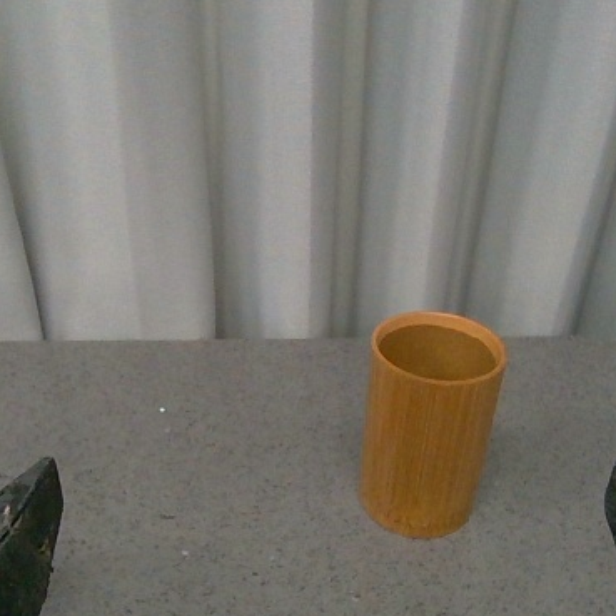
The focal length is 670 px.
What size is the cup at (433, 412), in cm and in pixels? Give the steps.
Real size ≈ 14.3 cm
Endpoints: (424, 536), (441, 314)
Size in the image = √((441 - 424)² + (536 - 314)²) = 223 px
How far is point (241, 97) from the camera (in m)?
0.57
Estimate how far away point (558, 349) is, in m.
0.64
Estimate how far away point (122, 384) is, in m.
0.59
